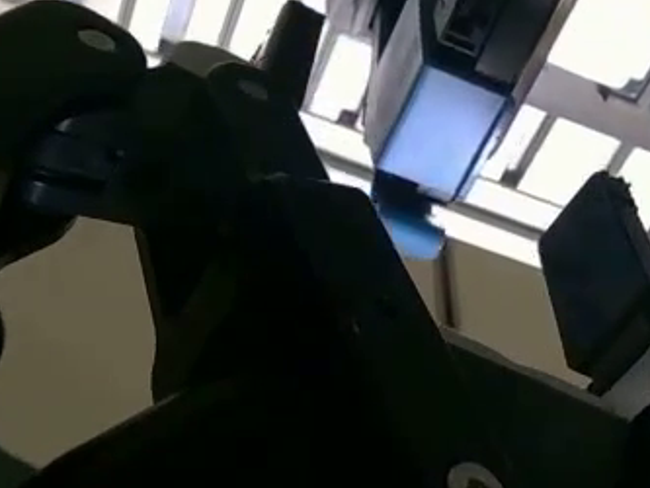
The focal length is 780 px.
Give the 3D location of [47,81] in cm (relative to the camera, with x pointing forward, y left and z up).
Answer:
(9.2, 3.2, 1.9)

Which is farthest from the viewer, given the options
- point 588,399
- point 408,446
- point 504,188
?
point 504,188

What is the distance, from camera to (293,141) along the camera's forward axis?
107mm

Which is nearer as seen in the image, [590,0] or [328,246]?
[328,246]

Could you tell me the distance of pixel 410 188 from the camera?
0.551ft

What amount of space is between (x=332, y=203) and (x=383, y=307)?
17mm

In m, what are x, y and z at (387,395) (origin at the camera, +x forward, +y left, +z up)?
(0.072, -0.006, -0.014)

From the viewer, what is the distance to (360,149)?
341mm

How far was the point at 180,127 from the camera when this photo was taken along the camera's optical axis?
10.4 cm

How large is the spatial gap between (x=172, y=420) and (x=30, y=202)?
3.7 cm

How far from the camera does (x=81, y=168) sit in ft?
0.320

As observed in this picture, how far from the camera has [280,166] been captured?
10.1 cm

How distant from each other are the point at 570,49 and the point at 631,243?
176 millimetres

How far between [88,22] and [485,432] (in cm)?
7.3

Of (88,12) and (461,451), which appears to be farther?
(88,12)

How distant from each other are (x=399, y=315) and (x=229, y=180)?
3.0 cm

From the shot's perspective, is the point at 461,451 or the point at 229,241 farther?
the point at 229,241

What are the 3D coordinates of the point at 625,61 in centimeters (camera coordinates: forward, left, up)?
(28.4, -11.7, 7.0)

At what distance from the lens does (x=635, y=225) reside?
135mm

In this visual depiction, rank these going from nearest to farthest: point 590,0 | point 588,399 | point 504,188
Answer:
point 588,399 → point 590,0 → point 504,188

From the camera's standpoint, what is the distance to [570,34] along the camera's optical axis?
0.915ft

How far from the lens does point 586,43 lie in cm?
28.1

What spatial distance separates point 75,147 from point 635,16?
0.241 m
